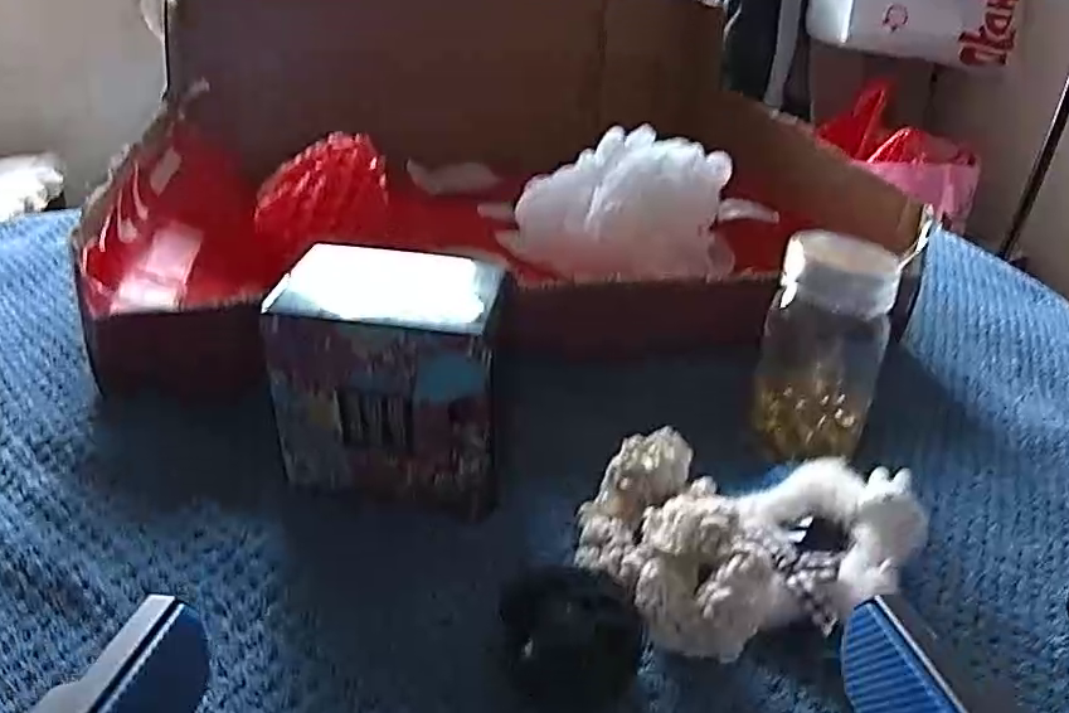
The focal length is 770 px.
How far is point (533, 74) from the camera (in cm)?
49.9
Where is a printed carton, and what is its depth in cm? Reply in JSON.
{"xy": [384, 377], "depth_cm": 21.3}
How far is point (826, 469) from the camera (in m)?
0.220
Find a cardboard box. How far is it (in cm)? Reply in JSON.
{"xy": [447, 74], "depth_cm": 48.6}
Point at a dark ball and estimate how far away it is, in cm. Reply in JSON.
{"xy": [573, 641], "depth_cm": 16.3}
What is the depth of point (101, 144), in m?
1.835
